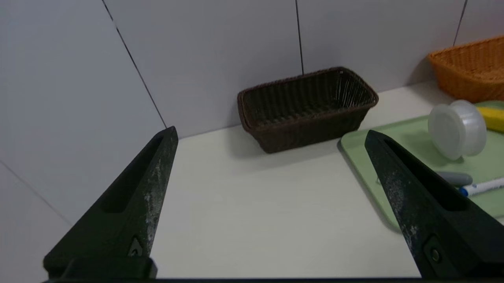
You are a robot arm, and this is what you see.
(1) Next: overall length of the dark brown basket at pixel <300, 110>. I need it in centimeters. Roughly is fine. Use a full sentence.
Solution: End to end, the dark brown basket at pixel <300, 110> spans about 29 centimeters.
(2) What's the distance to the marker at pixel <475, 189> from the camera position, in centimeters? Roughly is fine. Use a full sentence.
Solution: The marker at pixel <475, 189> is at a depth of 40 centimeters.
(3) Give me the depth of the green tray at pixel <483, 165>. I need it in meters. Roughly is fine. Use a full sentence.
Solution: The depth of the green tray at pixel <483, 165> is 0.45 meters.
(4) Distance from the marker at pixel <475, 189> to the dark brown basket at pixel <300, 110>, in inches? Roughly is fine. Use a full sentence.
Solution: The Euclidean distance from the dark brown basket at pixel <300, 110> to the marker at pixel <475, 189> measures 16 inches.
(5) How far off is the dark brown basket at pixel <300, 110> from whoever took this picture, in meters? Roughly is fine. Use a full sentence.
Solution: The distance from the camera to the dark brown basket at pixel <300, 110> is 0.70 meters.
